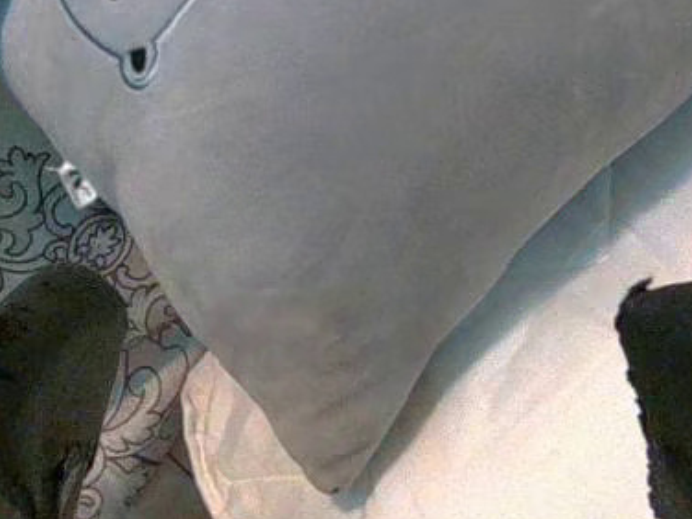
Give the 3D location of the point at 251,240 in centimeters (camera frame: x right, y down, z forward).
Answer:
(-3.3, -0.6, 25.6)

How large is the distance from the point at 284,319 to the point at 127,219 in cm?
7.9

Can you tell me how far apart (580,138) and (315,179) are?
0.096 meters

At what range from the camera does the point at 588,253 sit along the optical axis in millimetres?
307

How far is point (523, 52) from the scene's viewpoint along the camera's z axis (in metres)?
0.249

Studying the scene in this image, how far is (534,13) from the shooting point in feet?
0.816

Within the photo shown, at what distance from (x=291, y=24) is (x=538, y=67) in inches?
3.29

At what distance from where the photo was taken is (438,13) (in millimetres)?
246

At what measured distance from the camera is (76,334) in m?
0.083

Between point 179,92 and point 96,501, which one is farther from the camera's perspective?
point 96,501

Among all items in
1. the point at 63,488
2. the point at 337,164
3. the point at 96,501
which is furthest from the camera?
the point at 96,501

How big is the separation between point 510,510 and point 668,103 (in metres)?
0.160

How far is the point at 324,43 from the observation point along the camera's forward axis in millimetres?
246

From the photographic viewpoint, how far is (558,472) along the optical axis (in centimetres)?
25.8

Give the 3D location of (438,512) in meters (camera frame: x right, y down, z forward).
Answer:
(0.034, 0.094, 0.279)

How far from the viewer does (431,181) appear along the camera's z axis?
0.253 metres

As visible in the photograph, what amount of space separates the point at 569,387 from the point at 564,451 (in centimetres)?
2.5

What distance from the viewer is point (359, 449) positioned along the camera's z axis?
28.1 centimetres

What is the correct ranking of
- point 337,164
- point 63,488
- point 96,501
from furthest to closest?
point 96,501
point 337,164
point 63,488

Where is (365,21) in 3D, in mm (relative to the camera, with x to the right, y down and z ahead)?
(6, -78, 246)

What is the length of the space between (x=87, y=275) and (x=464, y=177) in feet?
0.587

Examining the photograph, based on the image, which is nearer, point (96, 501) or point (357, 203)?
point (357, 203)
